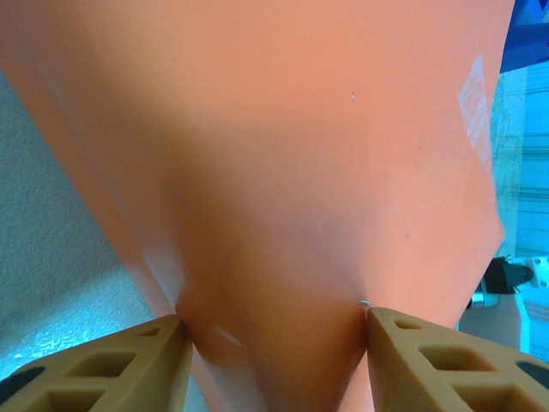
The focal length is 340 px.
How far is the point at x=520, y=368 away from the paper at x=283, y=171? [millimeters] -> My estimate is 58 mm.
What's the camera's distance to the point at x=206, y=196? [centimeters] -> The depth is 6.4 cm.
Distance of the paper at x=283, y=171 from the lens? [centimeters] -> I'd say 7.1 cm.
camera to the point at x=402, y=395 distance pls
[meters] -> Roughly 0.065 m.
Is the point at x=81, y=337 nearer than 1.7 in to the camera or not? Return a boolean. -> False
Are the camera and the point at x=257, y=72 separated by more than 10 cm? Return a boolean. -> False
